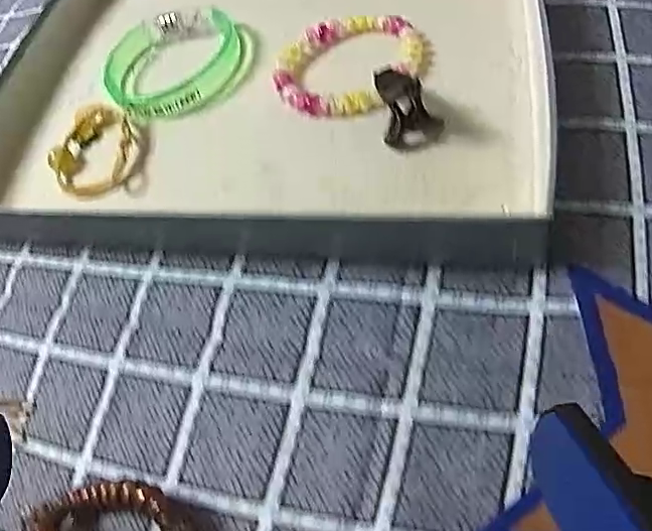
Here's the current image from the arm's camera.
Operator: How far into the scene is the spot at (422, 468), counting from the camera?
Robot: 0.195 meters
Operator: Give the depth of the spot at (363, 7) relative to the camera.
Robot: 0.313 meters
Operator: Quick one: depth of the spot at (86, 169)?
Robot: 0.298 meters
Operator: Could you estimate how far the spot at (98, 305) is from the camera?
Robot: 0.257 meters
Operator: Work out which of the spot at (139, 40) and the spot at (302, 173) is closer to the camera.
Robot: The spot at (302, 173)
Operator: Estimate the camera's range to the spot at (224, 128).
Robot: 0.288 meters
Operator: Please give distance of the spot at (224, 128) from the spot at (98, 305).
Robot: 0.102 meters
